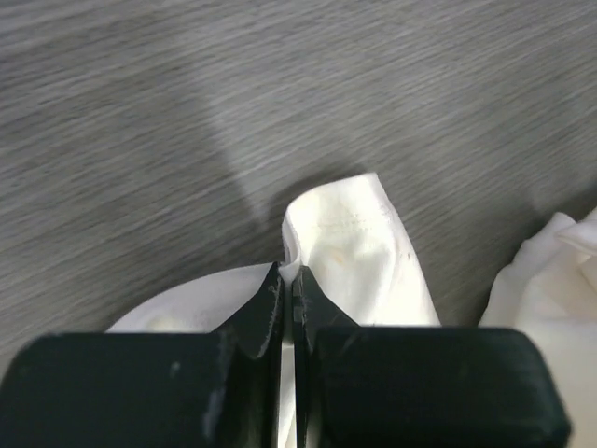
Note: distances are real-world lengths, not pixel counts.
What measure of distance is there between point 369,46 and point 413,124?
3.9 cm

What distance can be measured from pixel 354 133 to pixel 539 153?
0.387 ft

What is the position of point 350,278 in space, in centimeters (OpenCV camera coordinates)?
(2.0, 2.1, 14.6)

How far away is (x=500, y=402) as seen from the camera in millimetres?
31

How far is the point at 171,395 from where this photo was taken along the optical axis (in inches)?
1.19

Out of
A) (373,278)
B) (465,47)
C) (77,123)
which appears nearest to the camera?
(77,123)

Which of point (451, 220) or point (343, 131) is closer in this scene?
point (343, 131)

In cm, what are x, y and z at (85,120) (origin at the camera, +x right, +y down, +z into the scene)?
(-6.9, -3.4, 11.6)

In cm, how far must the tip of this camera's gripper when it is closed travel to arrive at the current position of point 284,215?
2.3

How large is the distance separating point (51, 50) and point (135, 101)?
0.026 meters

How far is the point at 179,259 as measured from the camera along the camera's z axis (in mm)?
137

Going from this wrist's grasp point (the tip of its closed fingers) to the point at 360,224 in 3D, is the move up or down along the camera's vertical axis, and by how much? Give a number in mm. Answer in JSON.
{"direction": "up", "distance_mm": 19}

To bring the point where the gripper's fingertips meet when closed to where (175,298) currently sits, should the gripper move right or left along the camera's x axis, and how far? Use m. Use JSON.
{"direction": "left", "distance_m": 0.042}

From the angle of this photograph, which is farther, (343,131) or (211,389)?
(343,131)

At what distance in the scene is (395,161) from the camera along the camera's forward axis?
164 mm

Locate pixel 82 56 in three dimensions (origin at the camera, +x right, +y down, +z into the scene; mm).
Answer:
(-67, -53, 112)

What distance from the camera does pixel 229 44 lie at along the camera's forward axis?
0.128 meters

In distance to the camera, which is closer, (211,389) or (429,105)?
(211,389)

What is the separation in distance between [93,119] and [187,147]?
0.030 meters

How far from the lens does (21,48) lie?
10.7 cm

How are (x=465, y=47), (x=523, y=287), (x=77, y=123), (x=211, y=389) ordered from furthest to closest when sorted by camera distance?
1. (x=523, y=287)
2. (x=465, y=47)
3. (x=77, y=123)
4. (x=211, y=389)

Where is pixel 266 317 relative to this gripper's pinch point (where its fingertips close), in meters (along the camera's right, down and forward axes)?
(-0.005, 0.004, -0.059)

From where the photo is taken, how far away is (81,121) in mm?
116

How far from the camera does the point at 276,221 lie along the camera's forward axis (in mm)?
149

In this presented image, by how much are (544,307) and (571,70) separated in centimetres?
12.7

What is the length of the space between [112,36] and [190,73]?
0.083 ft

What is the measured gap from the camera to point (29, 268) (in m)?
0.119
